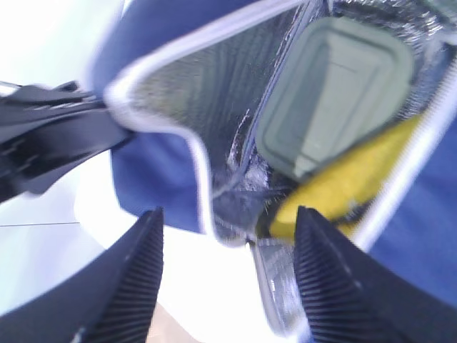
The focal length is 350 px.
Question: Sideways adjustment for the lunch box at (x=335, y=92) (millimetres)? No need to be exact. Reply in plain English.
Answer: The off-center distance of the lunch box at (x=335, y=92) from the gripper centerline is 96 mm to the right.

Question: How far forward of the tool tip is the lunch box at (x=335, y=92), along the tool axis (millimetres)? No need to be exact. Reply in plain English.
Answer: Counting only the direction the gripper points, the lunch box at (x=335, y=92) is ahead of the jaw tips by 193 mm.

